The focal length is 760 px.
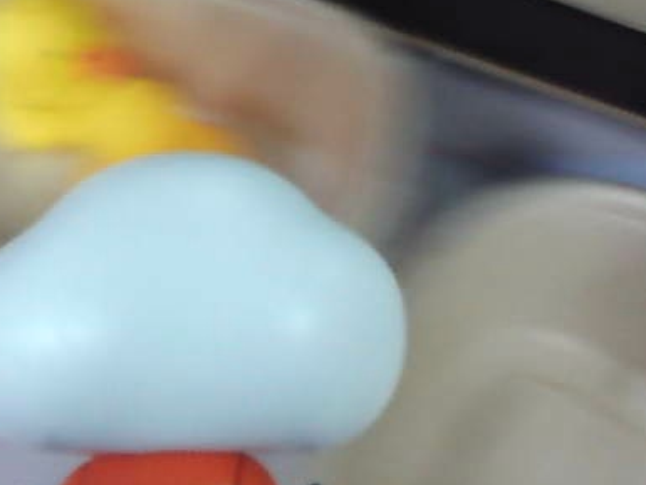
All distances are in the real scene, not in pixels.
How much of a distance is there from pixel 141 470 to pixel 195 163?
0.04 metres

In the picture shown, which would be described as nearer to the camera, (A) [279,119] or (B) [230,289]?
(B) [230,289]

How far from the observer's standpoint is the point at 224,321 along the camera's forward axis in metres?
0.08

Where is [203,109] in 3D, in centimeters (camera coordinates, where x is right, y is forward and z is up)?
(-3.6, 23.0, 4.1)

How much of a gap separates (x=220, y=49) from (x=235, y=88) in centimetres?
1.3

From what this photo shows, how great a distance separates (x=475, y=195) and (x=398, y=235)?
27 millimetres

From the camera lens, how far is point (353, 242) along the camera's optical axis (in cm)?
9.2

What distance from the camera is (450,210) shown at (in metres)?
0.23

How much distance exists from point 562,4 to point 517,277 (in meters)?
0.08

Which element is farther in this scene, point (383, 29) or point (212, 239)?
point (383, 29)

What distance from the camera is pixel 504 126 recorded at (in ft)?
0.81

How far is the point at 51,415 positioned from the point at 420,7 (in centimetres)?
16.6

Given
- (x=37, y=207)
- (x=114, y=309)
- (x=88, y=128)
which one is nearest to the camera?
(x=114, y=309)

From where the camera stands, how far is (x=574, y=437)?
20.0 centimetres

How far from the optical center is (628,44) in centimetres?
20.6

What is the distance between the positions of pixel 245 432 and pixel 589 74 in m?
0.15

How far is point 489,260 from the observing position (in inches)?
6.98

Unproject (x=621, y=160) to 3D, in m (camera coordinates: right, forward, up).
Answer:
(0.088, 0.237, 0.025)

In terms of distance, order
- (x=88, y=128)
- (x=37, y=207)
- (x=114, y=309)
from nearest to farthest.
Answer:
(x=114, y=309)
(x=88, y=128)
(x=37, y=207)

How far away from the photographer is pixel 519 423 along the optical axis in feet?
0.66

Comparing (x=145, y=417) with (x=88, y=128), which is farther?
(x=88, y=128)

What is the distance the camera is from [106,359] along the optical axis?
0.08 meters

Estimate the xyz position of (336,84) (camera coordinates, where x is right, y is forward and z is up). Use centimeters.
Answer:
(0.4, 19.9, 4.1)
